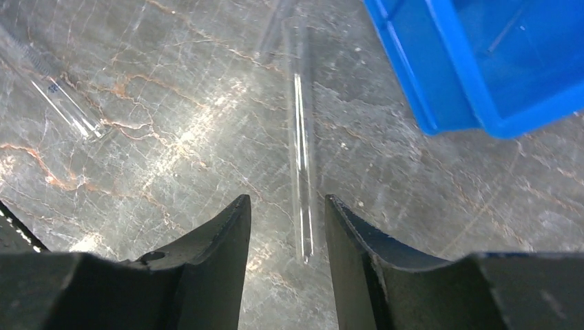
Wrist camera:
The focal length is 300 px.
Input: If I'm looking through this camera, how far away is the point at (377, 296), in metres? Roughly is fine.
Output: 0.06 m
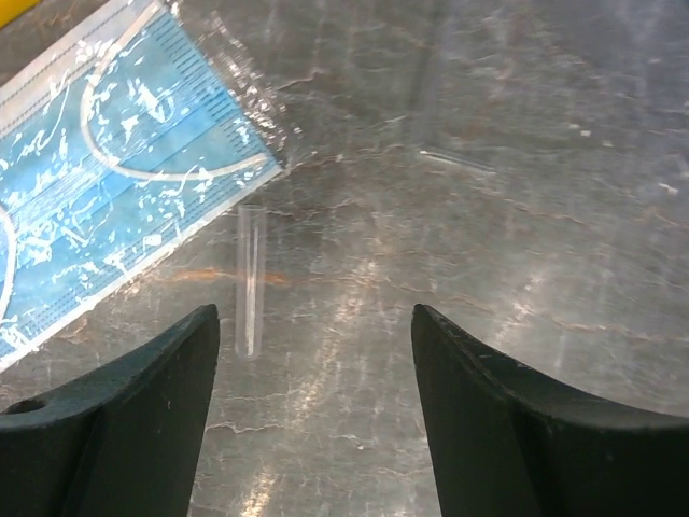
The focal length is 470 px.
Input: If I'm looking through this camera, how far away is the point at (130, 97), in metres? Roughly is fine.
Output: 0.19 m
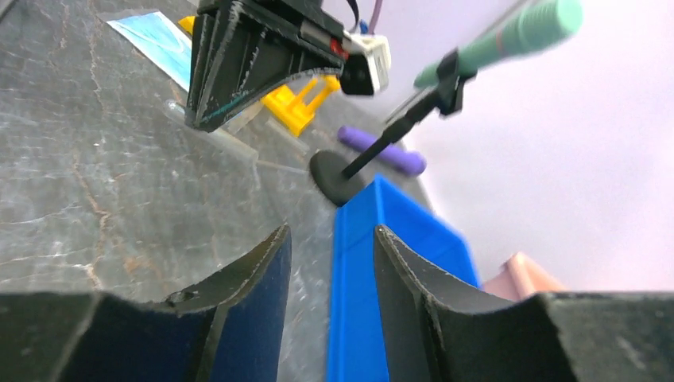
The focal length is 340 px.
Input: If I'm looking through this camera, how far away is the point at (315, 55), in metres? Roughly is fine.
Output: 0.25 m
